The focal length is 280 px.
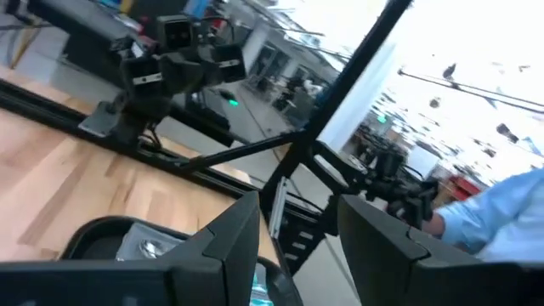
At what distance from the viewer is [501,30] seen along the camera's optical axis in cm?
310.9

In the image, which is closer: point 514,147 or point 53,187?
point 53,187

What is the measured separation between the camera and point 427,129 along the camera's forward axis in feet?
13.577

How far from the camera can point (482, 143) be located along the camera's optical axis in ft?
12.151

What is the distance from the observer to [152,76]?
42.9 cm

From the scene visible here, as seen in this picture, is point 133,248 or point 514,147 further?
point 514,147

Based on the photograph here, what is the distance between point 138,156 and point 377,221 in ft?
2.121

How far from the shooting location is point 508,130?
11.519 ft

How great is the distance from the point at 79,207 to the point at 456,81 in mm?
4614

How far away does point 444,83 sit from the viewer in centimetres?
394.6

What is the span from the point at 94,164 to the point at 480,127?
4504 millimetres

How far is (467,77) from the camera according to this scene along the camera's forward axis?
3.793m

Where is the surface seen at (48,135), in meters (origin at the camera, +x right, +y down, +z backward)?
(-0.456, -0.041, -0.551)

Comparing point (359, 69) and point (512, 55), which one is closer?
point (359, 69)

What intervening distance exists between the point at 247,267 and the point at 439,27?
441.7 centimetres

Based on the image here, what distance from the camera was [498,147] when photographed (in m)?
3.582

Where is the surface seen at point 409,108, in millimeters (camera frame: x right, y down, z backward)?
(2103, -738, -4266)
